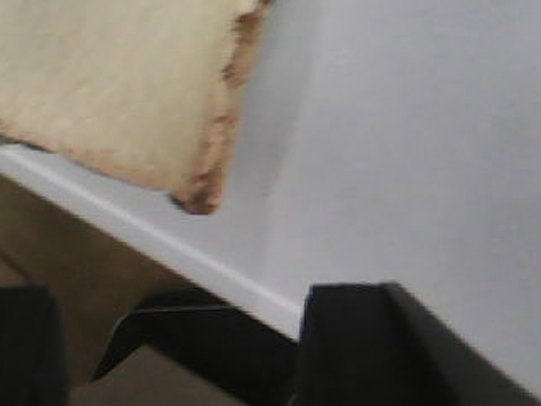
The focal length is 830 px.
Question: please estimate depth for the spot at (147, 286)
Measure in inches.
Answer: It's 46.3 in away.

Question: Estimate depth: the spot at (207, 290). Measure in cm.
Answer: The depth is 28.1 cm.

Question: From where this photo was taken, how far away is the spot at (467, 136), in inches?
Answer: It's about 10.2 in away.

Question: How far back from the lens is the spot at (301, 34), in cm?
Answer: About 28.0 cm from the camera.

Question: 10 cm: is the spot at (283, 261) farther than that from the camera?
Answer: yes

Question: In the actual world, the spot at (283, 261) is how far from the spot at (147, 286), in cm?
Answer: Somewhere around 92.7 cm.

